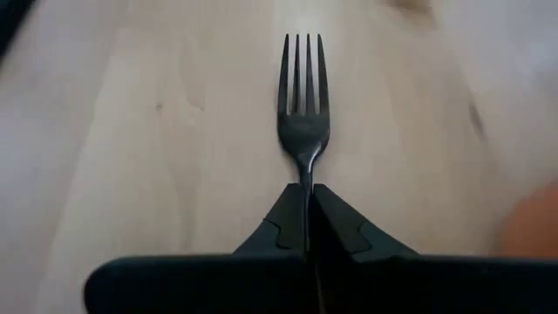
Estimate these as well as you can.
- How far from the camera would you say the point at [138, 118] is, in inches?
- Around 5.0 in
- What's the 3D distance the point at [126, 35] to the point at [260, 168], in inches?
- Around 4.2 in
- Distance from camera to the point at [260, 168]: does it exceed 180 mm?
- No
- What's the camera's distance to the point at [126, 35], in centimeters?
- Around 15.2 cm
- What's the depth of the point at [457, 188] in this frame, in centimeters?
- Around 12.5 cm
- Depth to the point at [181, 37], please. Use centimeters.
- Around 15.5 cm
